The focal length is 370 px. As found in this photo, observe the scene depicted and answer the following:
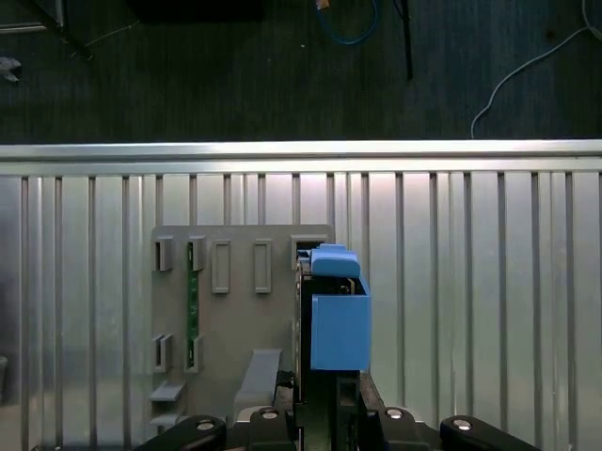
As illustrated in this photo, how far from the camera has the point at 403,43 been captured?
1.27 m

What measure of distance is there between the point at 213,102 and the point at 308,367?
1.28 m

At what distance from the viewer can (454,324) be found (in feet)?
1.40

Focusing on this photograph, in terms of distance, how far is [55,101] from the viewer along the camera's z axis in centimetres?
126.8

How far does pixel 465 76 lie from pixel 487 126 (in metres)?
0.19

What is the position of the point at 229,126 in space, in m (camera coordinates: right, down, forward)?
(-0.243, -0.353, 1.267)

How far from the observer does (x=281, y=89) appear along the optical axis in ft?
4.17

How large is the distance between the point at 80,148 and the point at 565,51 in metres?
1.54

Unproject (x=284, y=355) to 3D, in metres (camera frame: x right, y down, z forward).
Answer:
(-0.019, 0.142, 0.418)

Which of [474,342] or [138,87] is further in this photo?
[138,87]

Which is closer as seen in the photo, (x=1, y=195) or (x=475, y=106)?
(x=1, y=195)

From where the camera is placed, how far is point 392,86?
4.163 ft

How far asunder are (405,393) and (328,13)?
4.153ft

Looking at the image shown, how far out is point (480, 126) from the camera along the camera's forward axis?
126.7cm

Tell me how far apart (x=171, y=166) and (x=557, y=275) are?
46.5cm

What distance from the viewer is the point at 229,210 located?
43.1 cm

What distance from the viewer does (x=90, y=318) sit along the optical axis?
42.6 centimetres

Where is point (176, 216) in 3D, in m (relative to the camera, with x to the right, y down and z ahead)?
(-0.144, -0.015, 0.428)

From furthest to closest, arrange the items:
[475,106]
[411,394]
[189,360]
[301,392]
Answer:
[475,106] → [411,394] → [189,360] → [301,392]

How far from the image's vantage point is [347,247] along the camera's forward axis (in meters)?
0.43

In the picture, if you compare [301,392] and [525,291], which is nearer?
[301,392]

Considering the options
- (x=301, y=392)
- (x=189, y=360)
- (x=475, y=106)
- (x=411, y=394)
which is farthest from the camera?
(x=475, y=106)

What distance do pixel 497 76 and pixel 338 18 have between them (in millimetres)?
585
